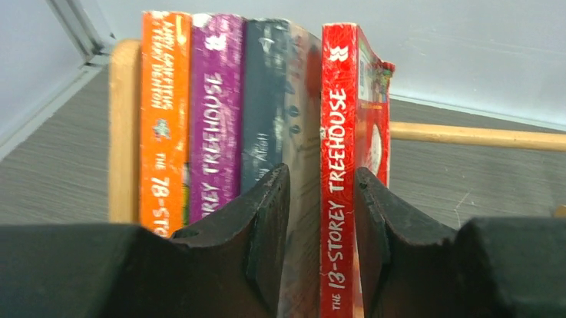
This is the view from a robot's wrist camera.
To nudge the purple book at [218, 29] with the gripper, which way should the gripper head, left or right, from the camera's view?
A: right
B: left
B
If a robot that mixes up left and right were told to grab the one on the right in this view, which of the purple book at [218, 29] or the red book at [355, 77] would it grab?
A: the red book
B: the purple book
B
